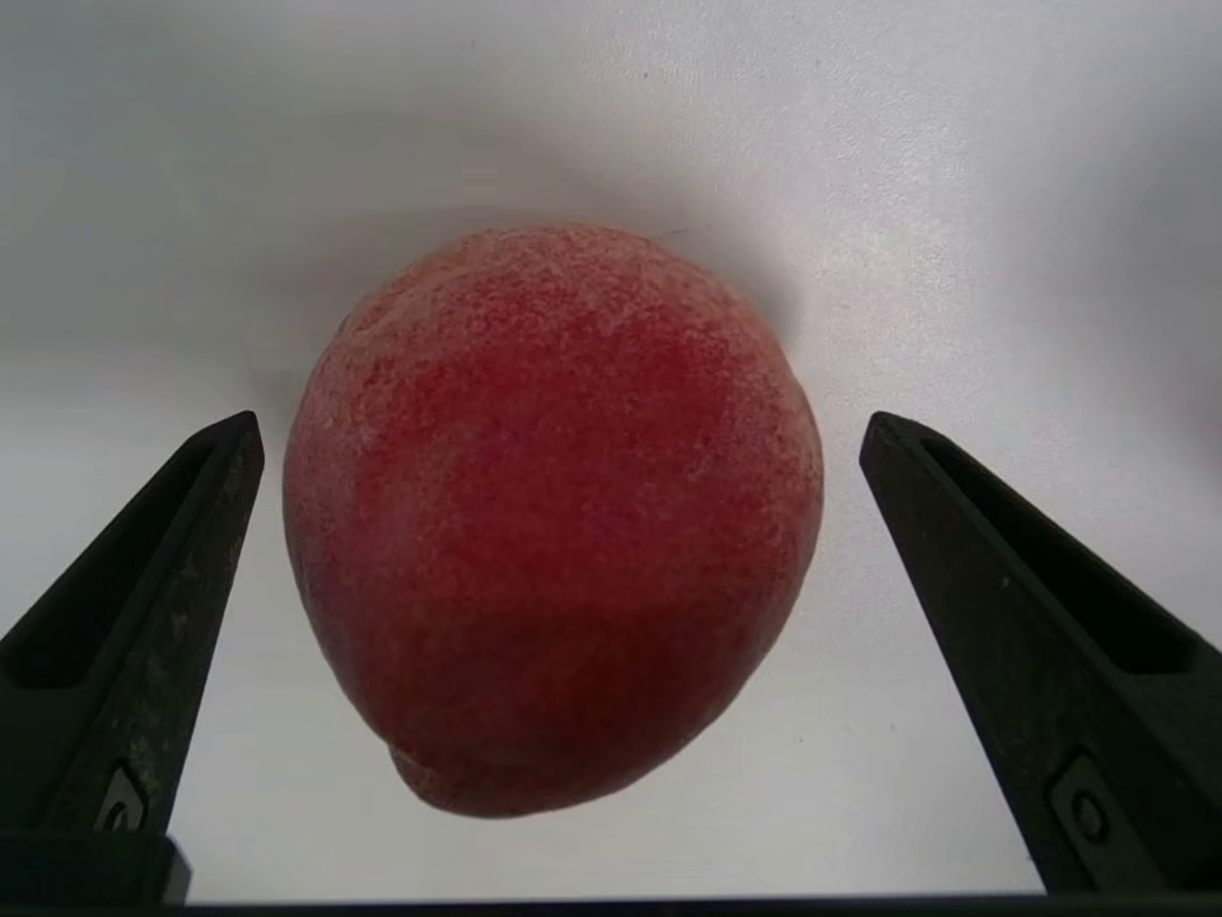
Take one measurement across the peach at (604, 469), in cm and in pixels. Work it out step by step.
Actual size ≈ 6.1 cm
Edge pixels: (327, 656), (781, 351)
Apparent size = √((781 − 327)² + (656 − 351)²) = 547 px
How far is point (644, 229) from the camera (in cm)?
13.5
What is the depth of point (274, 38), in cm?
12.1
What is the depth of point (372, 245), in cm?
13.6
